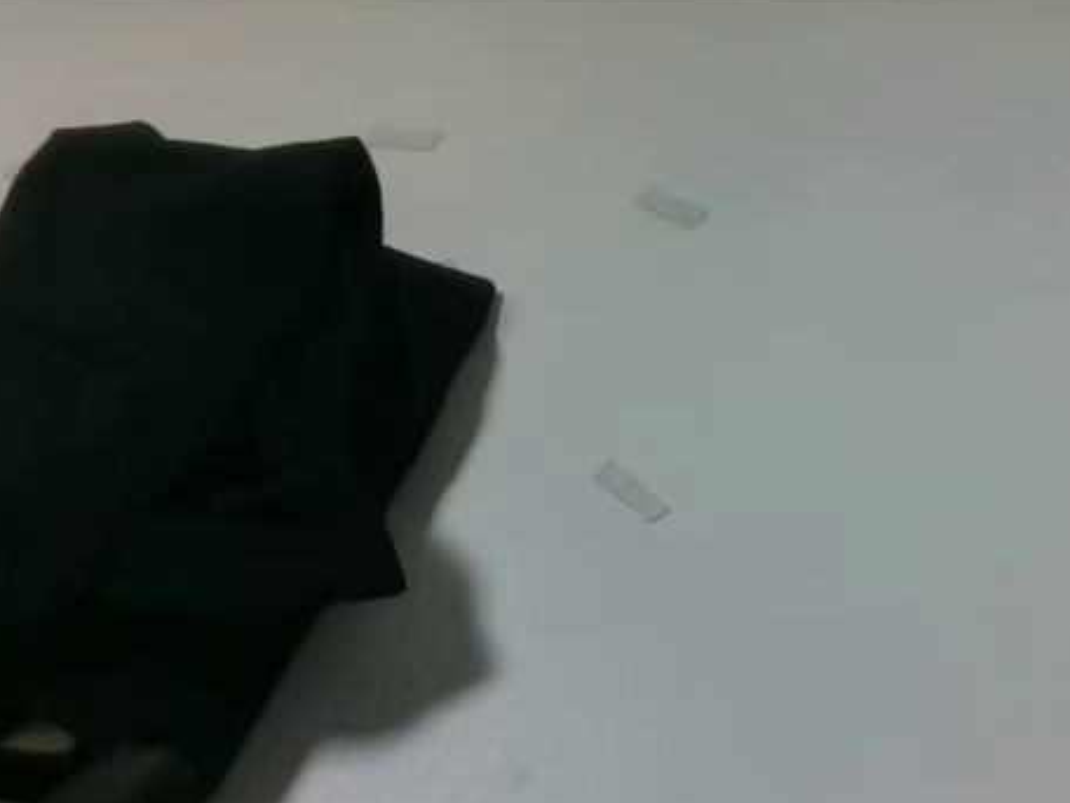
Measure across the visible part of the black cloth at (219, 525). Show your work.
Physical size ≈ 20.1 cm
Endpoints: (219, 149), (219, 778)
Apparent size = 778 − 149 = 629 px
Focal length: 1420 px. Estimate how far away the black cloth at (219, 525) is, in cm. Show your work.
Depth = focal length × physical size ÷ apparent size = 1420 × 20.1 ÷ 629 = 45.4 cm
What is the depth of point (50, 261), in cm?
43.6
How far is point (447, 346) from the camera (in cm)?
51.0
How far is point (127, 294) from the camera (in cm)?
43.3
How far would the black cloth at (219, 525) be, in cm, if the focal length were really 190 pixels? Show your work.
Depth = focal length × physical size ÷ apparent size = 190 × 20.1 ÷ 629 = 6.1 cm
